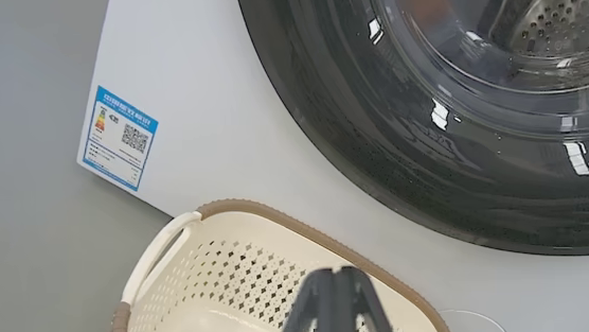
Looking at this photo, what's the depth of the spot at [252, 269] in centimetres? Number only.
55.2

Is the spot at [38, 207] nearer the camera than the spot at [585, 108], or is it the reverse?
spot at [585, 108]

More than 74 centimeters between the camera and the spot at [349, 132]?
No

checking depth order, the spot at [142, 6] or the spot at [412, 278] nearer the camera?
spot at [142, 6]

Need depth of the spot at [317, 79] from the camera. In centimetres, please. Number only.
41.8

